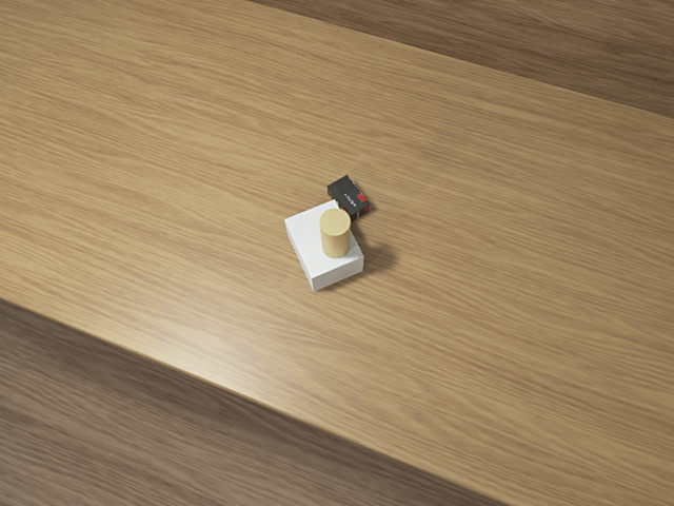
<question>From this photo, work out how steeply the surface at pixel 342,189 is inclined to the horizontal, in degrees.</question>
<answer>about 0 deg</answer>
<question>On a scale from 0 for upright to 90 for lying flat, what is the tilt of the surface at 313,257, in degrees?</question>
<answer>about 90 deg</answer>
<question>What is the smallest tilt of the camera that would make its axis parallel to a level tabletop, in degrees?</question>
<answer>about 66 deg</answer>
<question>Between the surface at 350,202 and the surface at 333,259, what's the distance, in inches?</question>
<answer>about 4 inches</answer>
